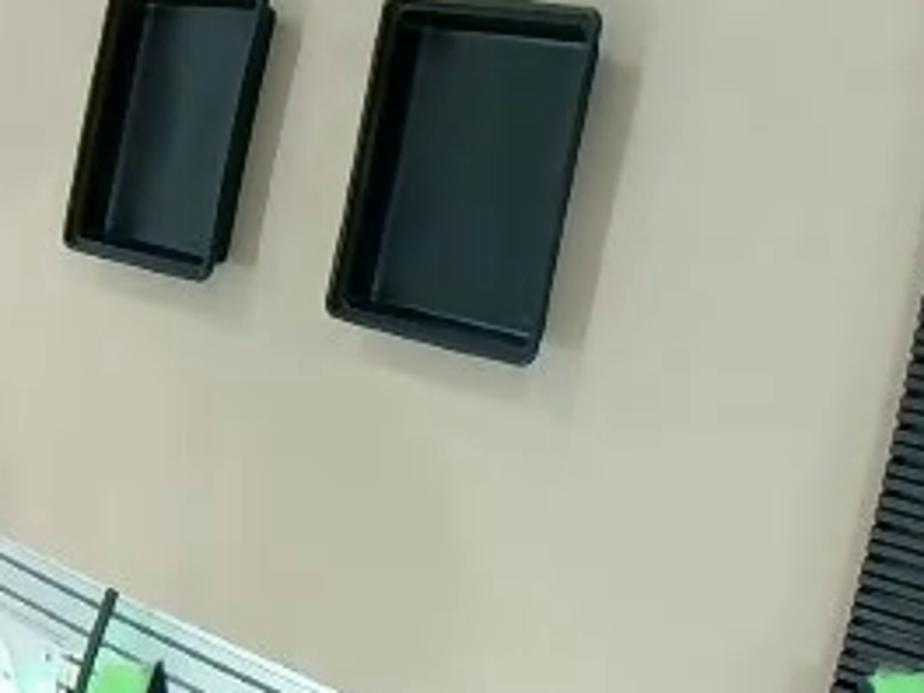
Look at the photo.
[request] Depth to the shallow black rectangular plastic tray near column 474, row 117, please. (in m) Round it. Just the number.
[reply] 0.70
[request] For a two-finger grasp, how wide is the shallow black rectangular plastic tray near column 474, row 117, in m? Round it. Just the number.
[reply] 0.12
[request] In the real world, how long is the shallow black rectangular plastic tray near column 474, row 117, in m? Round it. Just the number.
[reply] 0.19
